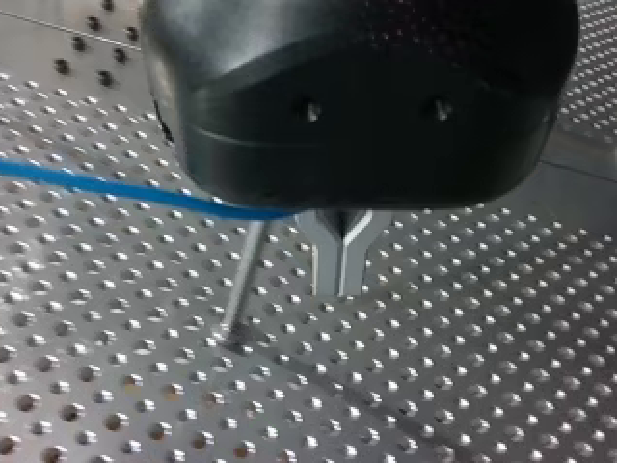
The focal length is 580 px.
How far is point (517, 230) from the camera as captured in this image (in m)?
0.416

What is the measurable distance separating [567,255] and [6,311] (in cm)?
35.2

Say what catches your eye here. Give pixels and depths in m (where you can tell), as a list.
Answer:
- thin post (240, 280): 0.270 m
- blue cable (53, 176)

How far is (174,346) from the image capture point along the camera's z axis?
0.962 feet

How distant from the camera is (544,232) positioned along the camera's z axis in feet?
1.389

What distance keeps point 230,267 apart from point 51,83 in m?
0.187

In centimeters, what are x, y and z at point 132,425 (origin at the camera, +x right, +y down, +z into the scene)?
(-8.0, 8.8, 26.4)

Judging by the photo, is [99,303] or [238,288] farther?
[99,303]

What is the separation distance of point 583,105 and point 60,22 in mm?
452

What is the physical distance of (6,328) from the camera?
10.94 inches

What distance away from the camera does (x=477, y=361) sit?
0.338 m

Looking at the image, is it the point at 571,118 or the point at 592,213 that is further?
the point at 571,118

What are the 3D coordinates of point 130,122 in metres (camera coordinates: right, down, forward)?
(-0.120, -0.073, 0.394)

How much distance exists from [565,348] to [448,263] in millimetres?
85

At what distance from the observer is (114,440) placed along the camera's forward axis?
25.7cm

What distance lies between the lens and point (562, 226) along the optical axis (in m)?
0.430

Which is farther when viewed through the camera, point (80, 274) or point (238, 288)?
point (80, 274)

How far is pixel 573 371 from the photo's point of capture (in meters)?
0.347
